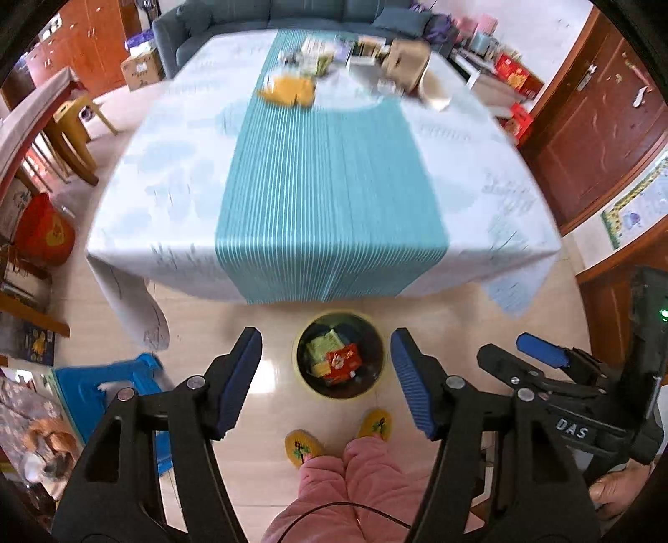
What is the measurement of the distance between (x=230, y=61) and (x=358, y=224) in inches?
17.42

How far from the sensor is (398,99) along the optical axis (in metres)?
0.350

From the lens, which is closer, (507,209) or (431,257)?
(431,257)

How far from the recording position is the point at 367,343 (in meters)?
0.697

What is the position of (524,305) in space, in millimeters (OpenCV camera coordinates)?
(370, 81, 377)

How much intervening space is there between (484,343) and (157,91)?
2558 mm

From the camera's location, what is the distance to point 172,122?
0.914 ft

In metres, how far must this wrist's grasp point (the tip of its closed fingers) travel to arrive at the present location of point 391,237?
0.138

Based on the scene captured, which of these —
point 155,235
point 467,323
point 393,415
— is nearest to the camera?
point 155,235

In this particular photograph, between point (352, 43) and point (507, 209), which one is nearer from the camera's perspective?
point (507, 209)

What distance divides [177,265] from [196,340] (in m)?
0.662

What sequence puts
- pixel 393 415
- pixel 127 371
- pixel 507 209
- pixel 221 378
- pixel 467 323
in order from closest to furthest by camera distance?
pixel 221 378 < pixel 507 209 < pixel 127 371 < pixel 393 415 < pixel 467 323

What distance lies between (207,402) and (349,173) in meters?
0.250

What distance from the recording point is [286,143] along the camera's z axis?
0.275 m

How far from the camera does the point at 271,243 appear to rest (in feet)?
0.734

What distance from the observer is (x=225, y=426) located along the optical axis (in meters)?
0.069

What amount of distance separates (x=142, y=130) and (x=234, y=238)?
26.5 centimetres

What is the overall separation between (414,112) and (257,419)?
89.0cm

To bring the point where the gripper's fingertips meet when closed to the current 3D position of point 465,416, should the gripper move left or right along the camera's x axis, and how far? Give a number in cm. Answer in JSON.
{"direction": "right", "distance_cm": 4.2}

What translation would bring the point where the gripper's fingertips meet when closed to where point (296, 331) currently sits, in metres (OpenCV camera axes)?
(-0.103, 0.188, 0.689)

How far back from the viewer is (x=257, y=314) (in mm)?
822

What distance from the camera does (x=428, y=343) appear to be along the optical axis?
84.8 cm

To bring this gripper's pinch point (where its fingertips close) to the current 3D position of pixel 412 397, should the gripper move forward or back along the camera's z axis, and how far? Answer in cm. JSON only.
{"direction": "back", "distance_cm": 4.5}

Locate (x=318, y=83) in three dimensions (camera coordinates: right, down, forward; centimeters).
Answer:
(-1.5, -28.9, 34.2)

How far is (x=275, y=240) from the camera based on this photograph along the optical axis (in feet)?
0.739

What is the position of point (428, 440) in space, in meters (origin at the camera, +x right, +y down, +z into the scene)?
(0.362, 0.641, 0.717)

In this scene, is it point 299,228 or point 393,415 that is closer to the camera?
point 299,228
